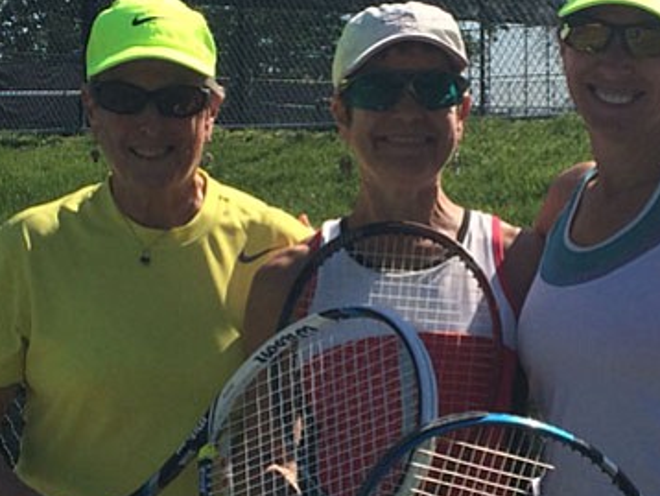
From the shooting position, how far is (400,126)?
9.01 feet

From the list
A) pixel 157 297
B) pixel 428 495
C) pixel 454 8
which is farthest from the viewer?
pixel 454 8

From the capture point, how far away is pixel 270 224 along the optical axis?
10.1 feet

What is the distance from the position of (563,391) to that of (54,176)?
8.73 m

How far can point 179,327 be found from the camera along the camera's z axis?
2945 millimetres

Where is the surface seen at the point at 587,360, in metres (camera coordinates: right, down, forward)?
(0.37, 0.16, 2.48)

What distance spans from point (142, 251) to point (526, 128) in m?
7.52

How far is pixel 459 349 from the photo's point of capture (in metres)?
2.66

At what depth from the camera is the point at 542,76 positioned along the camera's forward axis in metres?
11.8

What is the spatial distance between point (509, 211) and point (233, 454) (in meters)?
5.40

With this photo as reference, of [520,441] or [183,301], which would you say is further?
[183,301]

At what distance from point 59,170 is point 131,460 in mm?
8386

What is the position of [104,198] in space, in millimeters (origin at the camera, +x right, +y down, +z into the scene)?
(-403, -89, 3083)

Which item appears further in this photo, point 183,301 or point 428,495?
point 183,301

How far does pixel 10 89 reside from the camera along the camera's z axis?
23963mm

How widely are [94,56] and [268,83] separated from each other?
10.3 meters

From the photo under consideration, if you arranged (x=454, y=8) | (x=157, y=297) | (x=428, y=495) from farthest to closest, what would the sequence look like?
1. (x=454, y=8)
2. (x=157, y=297)
3. (x=428, y=495)

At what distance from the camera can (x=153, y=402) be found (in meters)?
2.92

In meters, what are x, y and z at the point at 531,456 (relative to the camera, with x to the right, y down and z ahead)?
(0.30, 0.31, 2.54)

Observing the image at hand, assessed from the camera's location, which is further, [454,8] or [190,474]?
[454,8]

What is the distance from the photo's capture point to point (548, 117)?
11215 mm

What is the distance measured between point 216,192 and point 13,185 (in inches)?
315

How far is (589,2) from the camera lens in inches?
101
